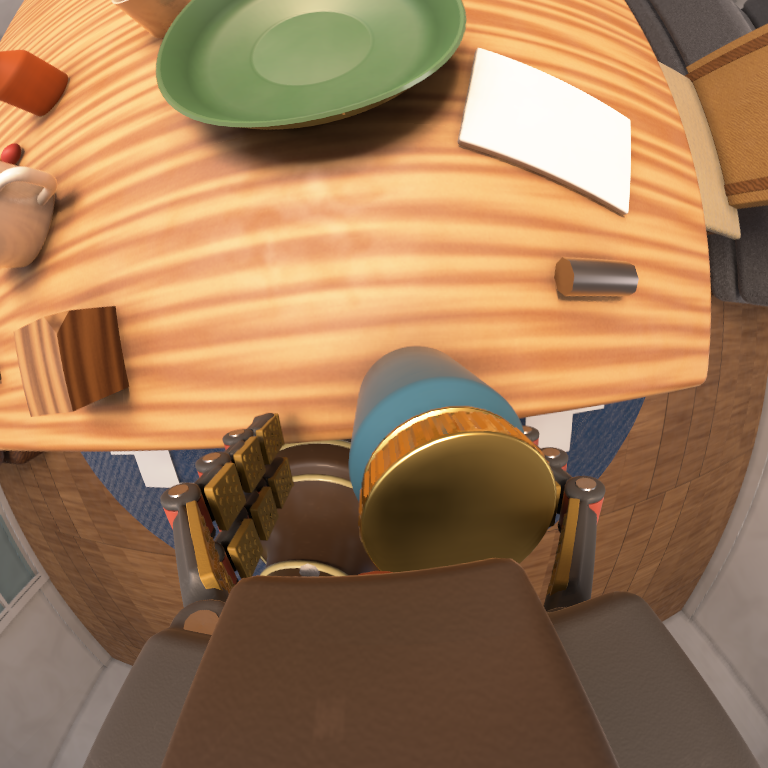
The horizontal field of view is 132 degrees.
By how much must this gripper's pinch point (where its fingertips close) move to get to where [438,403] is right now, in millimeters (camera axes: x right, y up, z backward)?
(17, 27, 63)

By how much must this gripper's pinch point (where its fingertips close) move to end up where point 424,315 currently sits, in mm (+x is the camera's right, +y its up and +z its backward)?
(23, 73, -24)

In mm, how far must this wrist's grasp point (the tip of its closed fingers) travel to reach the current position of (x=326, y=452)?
712

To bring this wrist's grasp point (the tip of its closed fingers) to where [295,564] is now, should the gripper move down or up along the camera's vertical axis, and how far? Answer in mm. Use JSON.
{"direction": "down", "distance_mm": 334}

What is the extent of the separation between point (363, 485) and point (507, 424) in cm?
4.3

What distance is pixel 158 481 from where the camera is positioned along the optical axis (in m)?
1.01

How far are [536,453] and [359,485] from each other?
0.199ft

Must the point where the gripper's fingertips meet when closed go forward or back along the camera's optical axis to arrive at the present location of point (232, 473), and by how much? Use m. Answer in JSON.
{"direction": "back", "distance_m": 0.055}

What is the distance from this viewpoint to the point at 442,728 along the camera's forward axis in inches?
0.51

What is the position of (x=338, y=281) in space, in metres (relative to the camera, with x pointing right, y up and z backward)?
(-0.026, 0.059, -0.183)

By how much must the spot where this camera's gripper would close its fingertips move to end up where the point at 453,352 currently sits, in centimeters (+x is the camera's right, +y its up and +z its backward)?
(4.2, 5.2, -3.0)

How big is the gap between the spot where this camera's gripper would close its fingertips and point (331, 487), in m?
0.68

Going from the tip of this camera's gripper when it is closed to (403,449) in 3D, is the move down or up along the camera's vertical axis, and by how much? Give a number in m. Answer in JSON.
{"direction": "up", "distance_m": 0.017}

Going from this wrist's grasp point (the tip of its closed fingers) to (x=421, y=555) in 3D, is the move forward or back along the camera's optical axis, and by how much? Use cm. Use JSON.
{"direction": "back", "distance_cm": 8.0}

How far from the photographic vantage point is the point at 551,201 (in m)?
0.17

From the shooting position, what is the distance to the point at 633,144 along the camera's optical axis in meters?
0.16

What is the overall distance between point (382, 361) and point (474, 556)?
112 mm

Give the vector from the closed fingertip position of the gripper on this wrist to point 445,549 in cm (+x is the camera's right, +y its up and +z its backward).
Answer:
(1.7, -1.4, 8.0)

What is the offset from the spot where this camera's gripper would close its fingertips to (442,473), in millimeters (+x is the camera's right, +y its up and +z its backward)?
(14, 11, 86)

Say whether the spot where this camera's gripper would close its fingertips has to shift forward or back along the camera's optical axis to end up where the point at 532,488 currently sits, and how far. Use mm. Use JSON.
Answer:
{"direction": "back", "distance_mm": 84}
